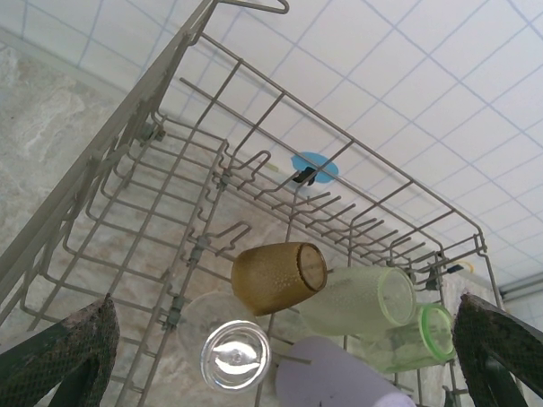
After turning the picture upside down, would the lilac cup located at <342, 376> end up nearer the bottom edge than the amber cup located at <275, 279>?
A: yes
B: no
B
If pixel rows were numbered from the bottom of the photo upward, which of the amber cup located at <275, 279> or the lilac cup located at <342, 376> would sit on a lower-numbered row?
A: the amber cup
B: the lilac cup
B
